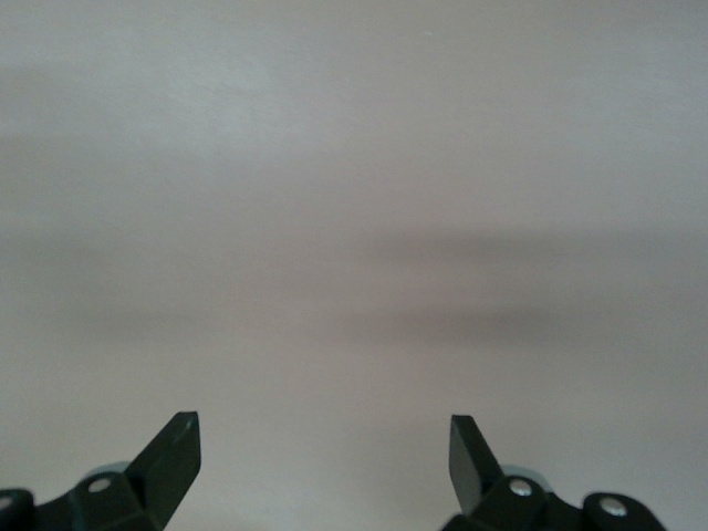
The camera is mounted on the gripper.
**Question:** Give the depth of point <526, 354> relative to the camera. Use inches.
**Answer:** 18.2

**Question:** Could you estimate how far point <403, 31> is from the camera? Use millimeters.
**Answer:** 391

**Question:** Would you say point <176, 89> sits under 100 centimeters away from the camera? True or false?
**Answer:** True

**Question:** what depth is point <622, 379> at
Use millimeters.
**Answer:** 463

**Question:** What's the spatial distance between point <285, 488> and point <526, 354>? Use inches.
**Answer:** 12.8

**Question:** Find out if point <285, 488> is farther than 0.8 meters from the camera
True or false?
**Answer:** False

